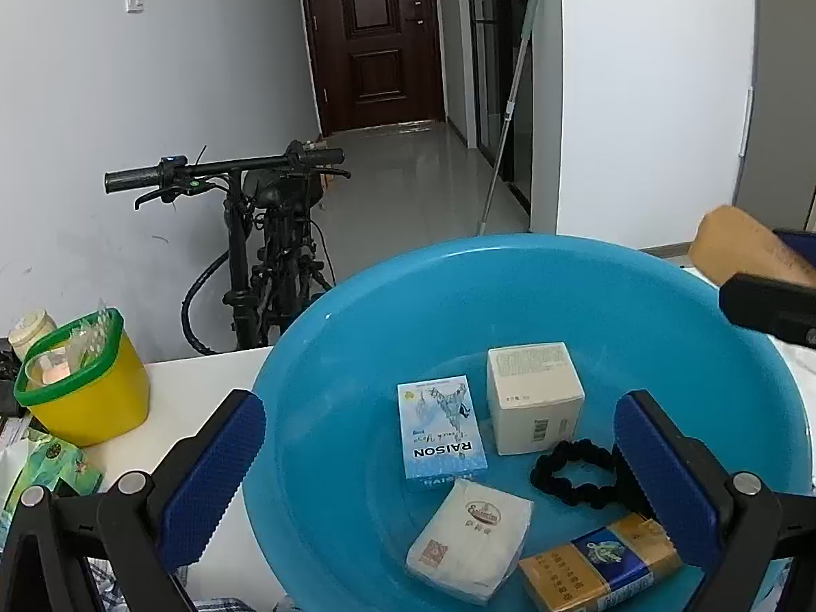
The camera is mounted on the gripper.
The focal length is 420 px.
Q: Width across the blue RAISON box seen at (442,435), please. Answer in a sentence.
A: To grasp the blue RAISON box seen at (442,435), the gripper must open about 2.2 inches.
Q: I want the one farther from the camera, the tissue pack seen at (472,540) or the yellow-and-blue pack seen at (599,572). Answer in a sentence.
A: Depth comparison of the tissue pack seen at (472,540) and the yellow-and-blue pack seen at (599,572): the farther is the tissue pack.
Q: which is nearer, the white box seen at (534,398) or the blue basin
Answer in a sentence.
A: Comparing how far the white box seen at (534,398) and the blue basin are from the camera, the nearer is the white box.
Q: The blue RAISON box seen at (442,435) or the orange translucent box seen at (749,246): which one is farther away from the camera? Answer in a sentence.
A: Of the two, the blue RAISON box seen at (442,435) and the orange translucent box seen at (749,246), the farther is the blue RAISON box.
